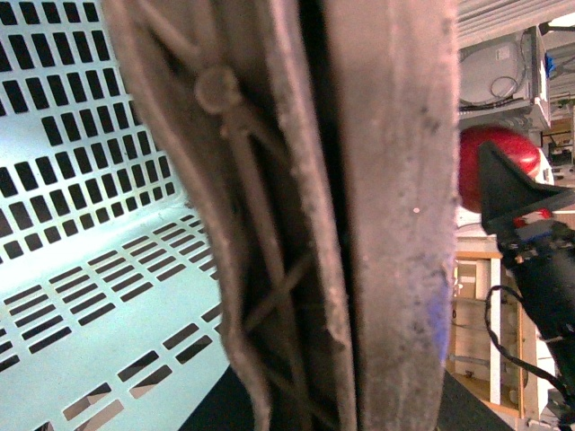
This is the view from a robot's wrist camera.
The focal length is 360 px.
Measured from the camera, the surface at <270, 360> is six centimetres away.
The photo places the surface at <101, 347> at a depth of seven centimetres.
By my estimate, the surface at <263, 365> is six centimetres from the camera.
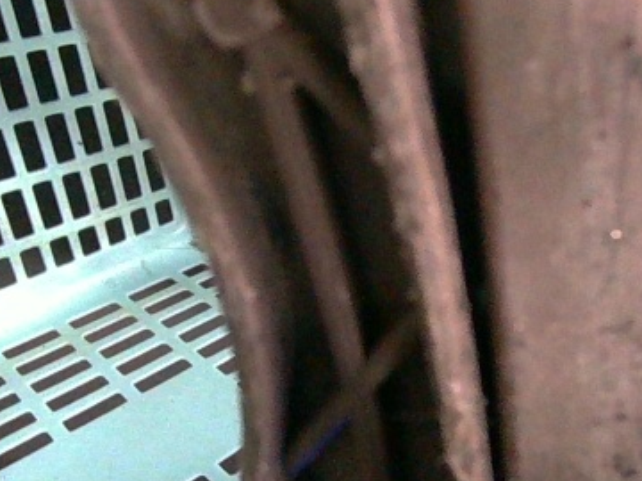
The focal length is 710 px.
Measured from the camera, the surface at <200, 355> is thirty centimetres away.
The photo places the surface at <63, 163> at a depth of thirty-two centimetres.
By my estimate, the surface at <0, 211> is thirty centimetres from the camera.
